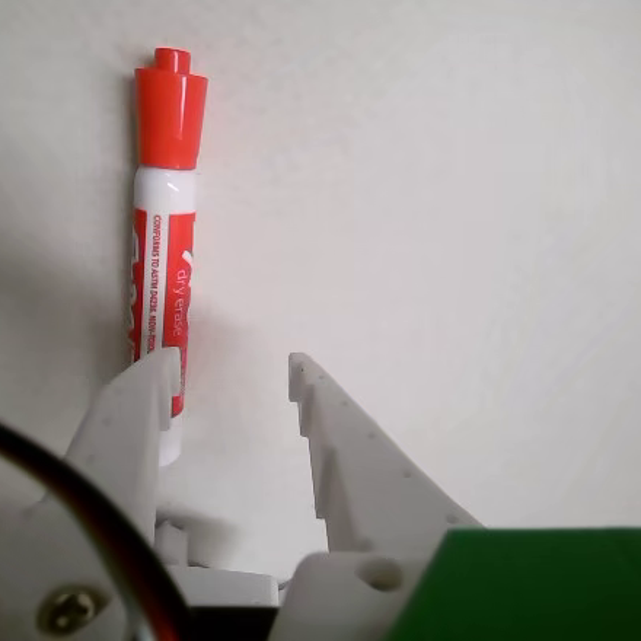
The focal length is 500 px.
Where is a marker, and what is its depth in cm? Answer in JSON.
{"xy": [168, 93], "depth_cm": 12.5}
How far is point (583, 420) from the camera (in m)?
0.177
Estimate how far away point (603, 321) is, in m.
0.165
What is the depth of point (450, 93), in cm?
14.0
